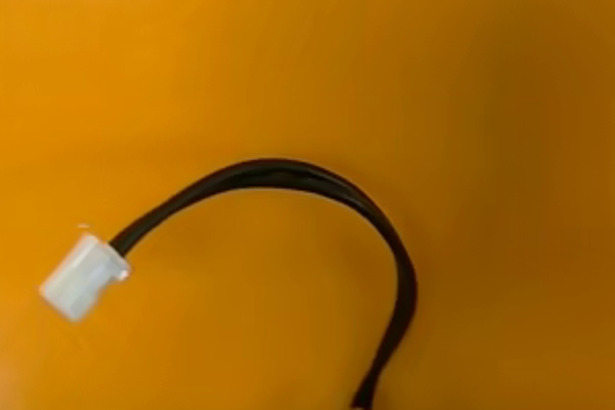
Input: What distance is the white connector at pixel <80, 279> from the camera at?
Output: Approximately 10.6 cm
